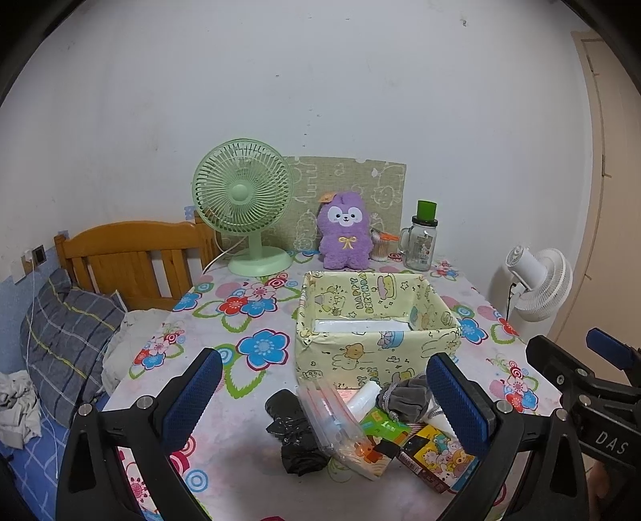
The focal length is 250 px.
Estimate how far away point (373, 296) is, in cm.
39.6
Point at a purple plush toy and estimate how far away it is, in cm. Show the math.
Location: (343, 219)
Endpoints: (322, 233), (369, 229)
Size in the image = sqrt((369 - 322)**2 + (233 - 229)**2) = 47 px
Real size ~ 12.6 cm
Distance from the camera = focal length * real size / size in the image = 250 * 12.6 / 47 = 67.0 cm
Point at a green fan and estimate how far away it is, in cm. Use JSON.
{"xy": [243, 183], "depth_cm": 44.6}
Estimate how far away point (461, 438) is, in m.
0.07
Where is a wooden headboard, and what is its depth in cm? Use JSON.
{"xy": [116, 250], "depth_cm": 68.5}
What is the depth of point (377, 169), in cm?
65.4
